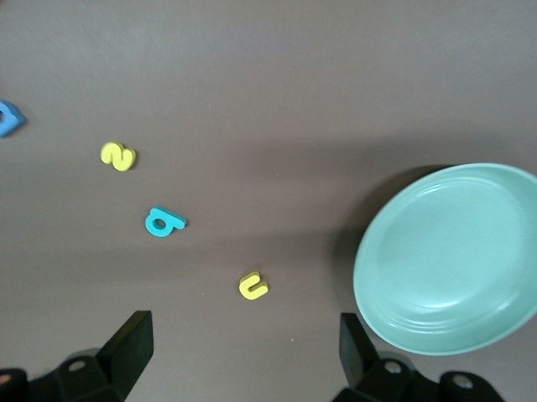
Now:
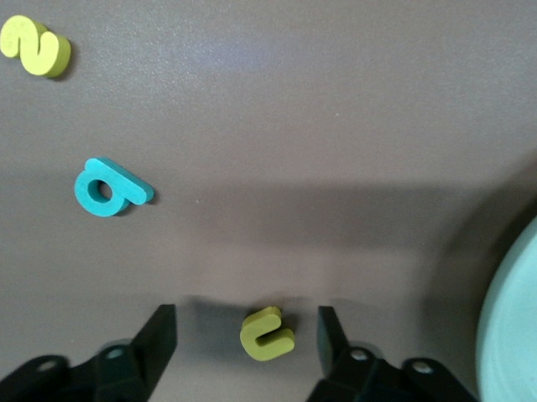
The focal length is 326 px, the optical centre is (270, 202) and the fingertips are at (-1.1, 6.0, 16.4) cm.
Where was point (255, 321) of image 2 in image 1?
[247, 279]
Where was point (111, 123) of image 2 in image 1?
[160, 187]
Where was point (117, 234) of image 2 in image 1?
[168, 244]
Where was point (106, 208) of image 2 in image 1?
[163, 232]
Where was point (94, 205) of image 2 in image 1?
[157, 231]
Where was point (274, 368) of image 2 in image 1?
[258, 303]
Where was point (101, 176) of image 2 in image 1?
[159, 216]
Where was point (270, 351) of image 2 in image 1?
[255, 294]
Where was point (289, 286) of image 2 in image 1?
[263, 260]
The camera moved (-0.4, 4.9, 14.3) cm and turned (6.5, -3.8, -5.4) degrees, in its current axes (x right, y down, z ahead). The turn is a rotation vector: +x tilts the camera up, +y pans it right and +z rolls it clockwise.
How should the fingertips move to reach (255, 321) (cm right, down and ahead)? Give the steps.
Match in image 1: (247, 279)
Lens distortion: small
Corrected for the turn = (247, 279) rotated by (-6.5, 3.8, 5.4) degrees = (259, 317)
Parallax in x = 259 − 255 = 4 px, too small to triangulate
Depth by eye ≈ 15.8 cm
Right of the camera = (x − centre x) × depth ÷ focal length = (255 − 270) × 15.8 ÷ 326 = -0.7 cm
Down from the camera = (y − centre y) × depth ÷ focal length = (321 − 202) × 15.8 ÷ 326 = 5.8 cm
Offset = (right, down, depth) − fingertips = (-0.7, 5.8, 15.8) − (-1.1, 6.0, 16.4) = (0.4, -0.2, -0.6) cm
Would closing now pinch that exact spot? yes
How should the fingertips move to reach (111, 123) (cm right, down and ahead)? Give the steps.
Match in image 1: (160, 187)
Lens distortion: small
Corrected for the turn = (160, 187) rotated by (-6.5, 3.8, 5.4) degrees = (184, 215)
Parallax in y = 215 − 123 = 92 px
Pixels from centre = 215 − 202 = 13 px
Depth = (focal length × move down − pixels from centre × move ahead) ÷ parallax = (326 × 4.9 − 13 × 14.3) ÷ 92 = (1597.4 − 185.9) ÷ 92 = 1411.5 ÷ 92 = 15.3 cm
Right of the camera = (x − centre x) × depth ÷ focal length = (111 − 270) × 15.3 ÷ 326 = -7.5 cm
Down from the camera = (y − centre y) × depth ÷ focal length = (123 − 202) × 15.3 ÷ 326 = -3.7 cm
Offset = (right, down, depth) − fingertips = (-7.5, -3.7, 15.3) − (-1.1, 6.0, 16.4) = (-6.4, -9.7, -1.1) cm
Would closing now pinch that exact spot? no
